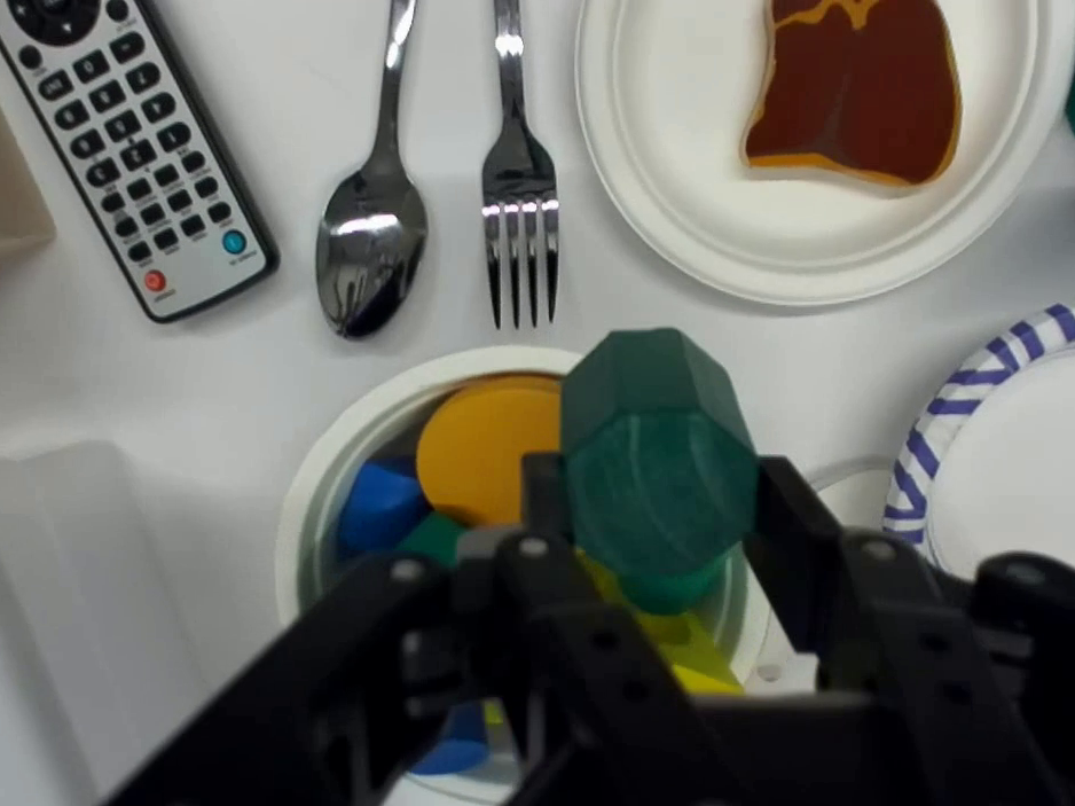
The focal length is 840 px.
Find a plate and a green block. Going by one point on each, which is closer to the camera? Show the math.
Plate: pixel (672, 126), depth ≈ 27.5 cm
Green block: pixel (657, 459), depth ≈ 15.4 cm
Comparison: 15.4 < 27.5
Answer: green block
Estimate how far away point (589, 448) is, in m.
0.155
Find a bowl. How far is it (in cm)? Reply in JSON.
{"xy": [297, 527], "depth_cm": 25.6}
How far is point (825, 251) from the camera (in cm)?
28.0
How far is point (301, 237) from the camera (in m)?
0.295
